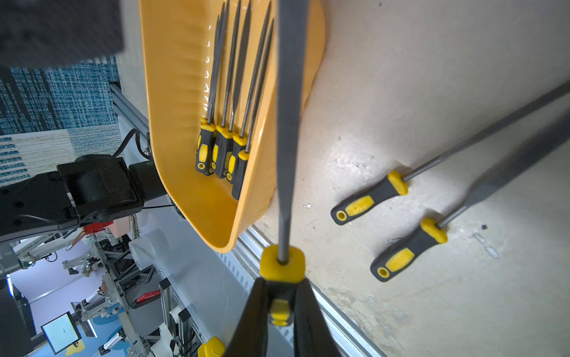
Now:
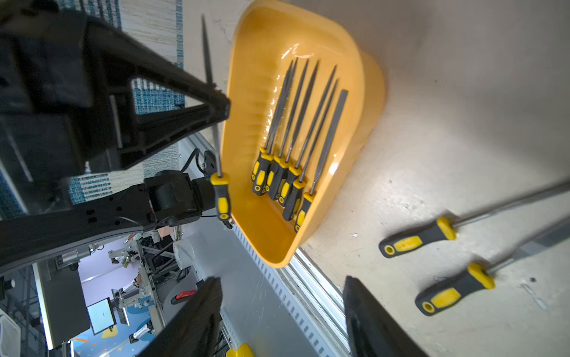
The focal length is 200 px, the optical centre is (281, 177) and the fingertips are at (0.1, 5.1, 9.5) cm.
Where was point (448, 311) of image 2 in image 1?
[403, 273]
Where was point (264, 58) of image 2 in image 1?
[191, 2]
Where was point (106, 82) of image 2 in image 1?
out of view
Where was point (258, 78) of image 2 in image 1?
[184, 27]
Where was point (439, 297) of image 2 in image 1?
[393, 260]
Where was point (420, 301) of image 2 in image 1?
[375, 267]
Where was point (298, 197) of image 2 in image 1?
[245, 170]
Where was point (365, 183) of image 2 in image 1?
[313, 144]
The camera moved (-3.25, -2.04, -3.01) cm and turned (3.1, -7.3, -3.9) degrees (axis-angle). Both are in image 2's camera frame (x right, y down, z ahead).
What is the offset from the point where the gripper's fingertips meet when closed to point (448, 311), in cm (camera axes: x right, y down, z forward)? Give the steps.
Match in image 1: (403, 273)
Lens distortion: small
Corrected for the turn = (403, 273) rotated by (-3.1, 7.3, 3.9) degrees = (437, 307)
Disparity in x = 437 - 448 = -11 px
Pixels from centre = 437 - 281 = 156 px
Depth = (focal length × move right - pixels from centre × move ahead) / disparity = (200 × (-3.25) - 156 × (-3.01)) / (-11) = (-650 - (-469.56)) / (-11) = -180.44 / (-11) = 16.4 cm
Right of the camera ≈ 13.7 cm
Down from the camera ≈ 10.3 cm
From the fingertips = (right, down, depth) - fingertips = (13.7, 10.3, 16.4) - (0.1, 5.1, 9.5) = (13.6, 5.2, 6.9) cm
Would closing now pinch that exact spot? no
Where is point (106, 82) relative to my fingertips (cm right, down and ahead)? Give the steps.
Match in image 1: out of view, so can't triangulate
Depth ≈ 9.2 cm
Right of the camera ≈ -8.1 cm
Down from the camera ≈ -4.1 cm
From the fingertips = (right, down, depth) - fingertips = (-8.1, -4.1, 9.2) - (0.1, 5.1, 9.5) = (-8.2, -9.2, -0.3) cm
Would closing now pinch that exact spot? no
